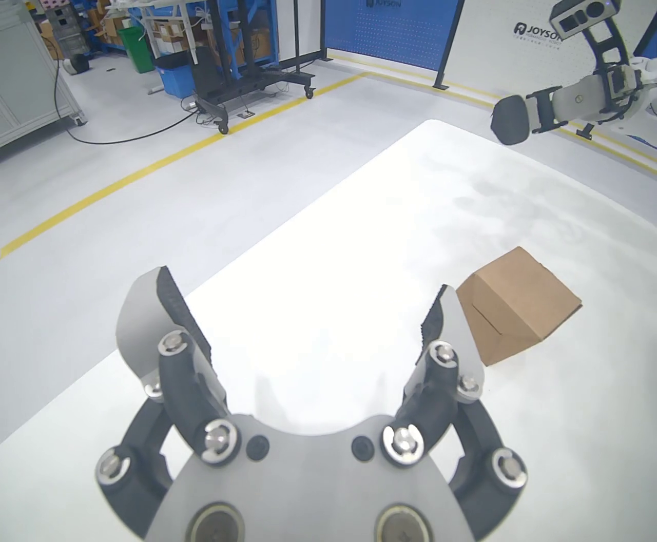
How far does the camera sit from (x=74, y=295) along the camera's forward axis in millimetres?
1003

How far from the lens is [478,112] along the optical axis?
7.153 ft

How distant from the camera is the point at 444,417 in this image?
0.067 meters

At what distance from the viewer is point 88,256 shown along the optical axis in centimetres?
112.6

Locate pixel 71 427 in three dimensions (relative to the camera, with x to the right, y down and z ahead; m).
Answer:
(-0.229, 0.144, 0.210)

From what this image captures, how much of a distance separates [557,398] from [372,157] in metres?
1.690

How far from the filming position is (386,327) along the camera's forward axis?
28.9cm

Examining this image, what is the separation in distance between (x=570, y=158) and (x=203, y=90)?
2906 millimetres

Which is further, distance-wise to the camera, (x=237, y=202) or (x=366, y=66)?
(x=366, y=66)

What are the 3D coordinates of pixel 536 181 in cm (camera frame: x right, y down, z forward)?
(46.2, -19.5, 48.1)

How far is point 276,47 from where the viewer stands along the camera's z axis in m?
2.456

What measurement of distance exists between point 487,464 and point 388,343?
22.1 centimetres

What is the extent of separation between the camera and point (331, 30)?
281.2 centimetres

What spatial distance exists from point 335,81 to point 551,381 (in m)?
3.198

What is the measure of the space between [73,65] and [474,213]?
5.203 meters

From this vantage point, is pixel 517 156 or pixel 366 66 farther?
pixel 366 66

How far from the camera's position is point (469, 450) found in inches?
2.79

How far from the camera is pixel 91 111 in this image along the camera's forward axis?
2196mm

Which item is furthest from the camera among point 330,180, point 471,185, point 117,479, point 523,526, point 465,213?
point 330,180

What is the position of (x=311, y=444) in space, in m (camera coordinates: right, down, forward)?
(-0.001, 0.042, 0.059)

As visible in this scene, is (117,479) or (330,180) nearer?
(117,479)

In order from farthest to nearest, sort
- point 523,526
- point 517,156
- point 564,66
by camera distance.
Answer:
point 564,66, point 517,156, point 523,526

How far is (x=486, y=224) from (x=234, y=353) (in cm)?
43.4
